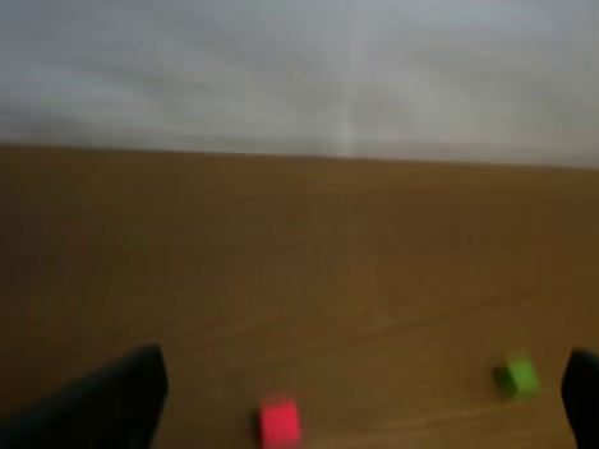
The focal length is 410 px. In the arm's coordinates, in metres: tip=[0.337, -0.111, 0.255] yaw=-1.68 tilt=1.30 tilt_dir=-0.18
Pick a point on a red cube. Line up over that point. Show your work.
Red cube: pixel (279, 421)
Where the gripper would land: below the image
Offset right in the image ≈ -0.005 m
Offset up in the image ≈ 0.076 m
Image right, in the arm's axes = (cos(yaw), sin(yaw)) = (cos(-1.68), sin(-1.68)) = (-0.109, -0.994)
Image up, in the arm's axes = (-sin(yaw), cos(yaw)) = (0.994, -0.109)
Move = offset right · image right + offset up · image up = -0.005 · (-0.109, -0.994) + 0.076 · (0.994, -0.109) = (0.076, -0.003) m
New position = tip + move = (0.337, -0.111) + (0.076, -0.003) = (0.413, -0.114) m
Length of the move = √(0.076² + (-0.003)²) = 0.076 m
Lined up before the move (within 0.02 m)? 0.076 ≥ 0.02, so no
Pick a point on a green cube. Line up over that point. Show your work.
Green cube: pixel (516, 375)
Where the gripper would land: below the image
Offset right in the image ≈ 0.207 m
Offset up in the image ≈ 0.143 m
Image right, in the arm's axes = (cos(yaw), sin(yaw)) = (cos(-1.68), sin(-1.68)) = (-0.109, -0.994)
Image up, in the arm's axes = (-sin(yaw), cos(yaw)) = (0.994, -0.109)
Move = offset right · image right + offset up · image up = 0.207 · (-0.109, -0.994) + 0.143 · (0.994, -0.109) = (0.120, -0.221) m
New position = tip + move = (0.337, -0.111) + (0.120, -0.221) = (0.457, -0.332) m
Length of the move = √(0.120² + (-0.221)²) = 0.251 m
Lined up before the move (within 0.02 m)? 0.251 ≥ 0.02, so no
